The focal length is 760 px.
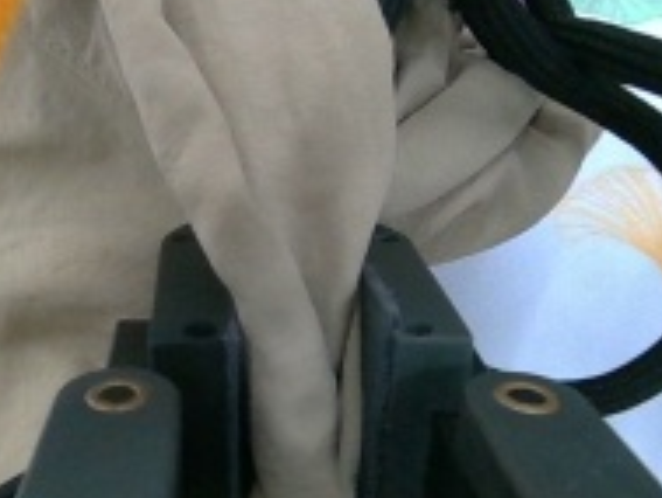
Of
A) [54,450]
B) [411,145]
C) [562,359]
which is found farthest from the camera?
[562,359]

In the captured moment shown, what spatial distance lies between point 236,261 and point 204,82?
0.021 metres

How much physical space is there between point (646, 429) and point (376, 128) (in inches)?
5.21

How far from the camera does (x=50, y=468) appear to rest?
60 mm

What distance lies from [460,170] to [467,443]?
0.052 metres

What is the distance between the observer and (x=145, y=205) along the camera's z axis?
0.368 feet

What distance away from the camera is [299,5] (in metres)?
0.092

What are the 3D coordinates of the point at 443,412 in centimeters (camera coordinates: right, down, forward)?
(1.2, 1.8, 8.3)

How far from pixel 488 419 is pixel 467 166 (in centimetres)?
5.2

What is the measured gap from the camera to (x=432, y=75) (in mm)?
117

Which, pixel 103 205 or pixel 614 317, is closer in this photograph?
pixel 103 205

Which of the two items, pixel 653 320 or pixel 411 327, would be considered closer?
pixel 411 327

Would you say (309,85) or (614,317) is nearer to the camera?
(309,85)

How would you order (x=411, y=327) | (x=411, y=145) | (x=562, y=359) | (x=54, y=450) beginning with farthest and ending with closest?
(x=562, y=359), (x=411, y=145), (x=411, y=327), (x=54, y=450)

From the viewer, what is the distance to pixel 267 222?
0.285 feet

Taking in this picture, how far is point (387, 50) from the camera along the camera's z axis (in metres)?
0.094

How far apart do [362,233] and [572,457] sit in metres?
0.036

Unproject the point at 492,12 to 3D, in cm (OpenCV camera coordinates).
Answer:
(2.2, -3.3, 11.1)

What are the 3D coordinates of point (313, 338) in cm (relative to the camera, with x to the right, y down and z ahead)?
(-0.2, 1.0, 8.8)

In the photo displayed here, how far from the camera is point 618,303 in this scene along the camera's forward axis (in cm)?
20.7

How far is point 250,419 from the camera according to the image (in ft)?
0.285

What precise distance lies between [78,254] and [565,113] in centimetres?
8.1

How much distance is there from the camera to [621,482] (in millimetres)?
66
